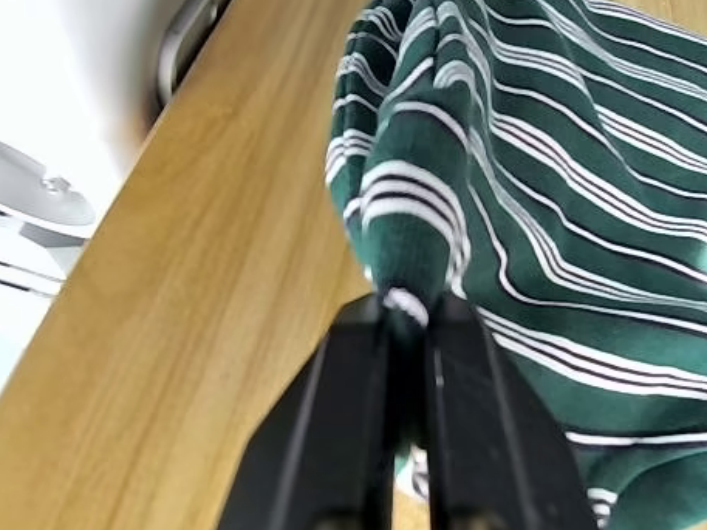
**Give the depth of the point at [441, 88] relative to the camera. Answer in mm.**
The point at [441, 88] sits about 114 millimetres away.

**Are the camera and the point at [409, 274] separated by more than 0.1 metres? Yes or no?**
No.

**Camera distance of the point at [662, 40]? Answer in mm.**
222 millimetres or so.

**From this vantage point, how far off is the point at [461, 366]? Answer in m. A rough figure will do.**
Somewhere near 0.07 metres.

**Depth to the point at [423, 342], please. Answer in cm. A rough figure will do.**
8 centimetres, roughly.

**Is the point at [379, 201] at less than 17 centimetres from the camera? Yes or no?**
Yes.

